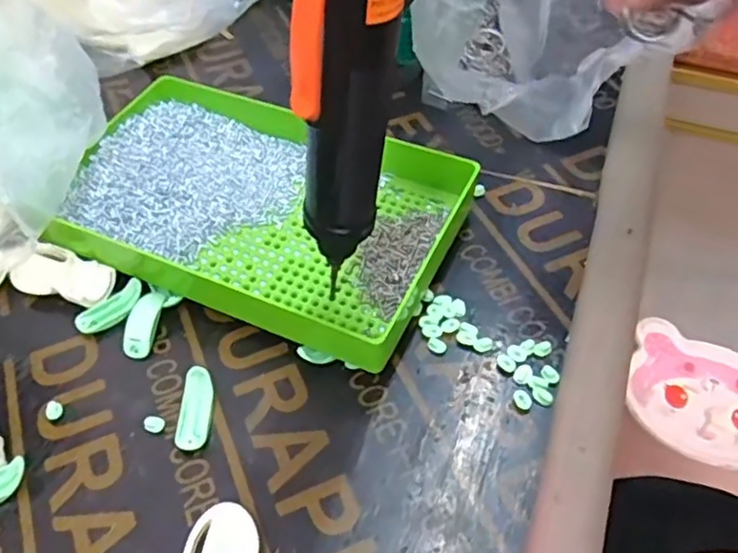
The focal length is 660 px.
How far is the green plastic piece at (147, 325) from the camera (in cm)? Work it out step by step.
Opposite edges: (153, 290), (133, 359)
Actual size ≈ 4.1 cm
Size in the image = sqrt((153 - 133)^2 + (359 - 290)^2) = 72 px
Distance = focal length * actual size / size in the image = 660 * 4.1 / 72 = 37.6 cm
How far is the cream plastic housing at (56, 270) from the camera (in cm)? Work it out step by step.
Opposite edges: (18, 264), (109, 295)
Actual size ≈ 5.9 cm
Size in the image = sqrt((109 - 18)^2 + (295 - 264)^2) = 96 px
Distance = focal length * actual size / size in the image = 660 * 5.9 / 96 = 40.6 cm
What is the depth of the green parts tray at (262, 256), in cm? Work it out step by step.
Opposite edges: (97, 144), (432, 281)
Actual size ≈ 23.4 cm
Size in the image = sqrt((432 - 97)^2 + (281 - 144)^2) = 362 px
Distance = focal length * actual size / size in the image = 660 * 23.4 / 362 = 42.7 cm
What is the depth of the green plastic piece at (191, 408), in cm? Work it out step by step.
Opposite edges: (204, 367), (187, 451)
Actual size ≈ 4.4 cm
Size in the image = sqrt((204 - 187)^2 + (451 - 367)^2) = 86 px
Distance = focal length * actual size / size in the image = 660 * 4.4 / 86 = 33.8 cm
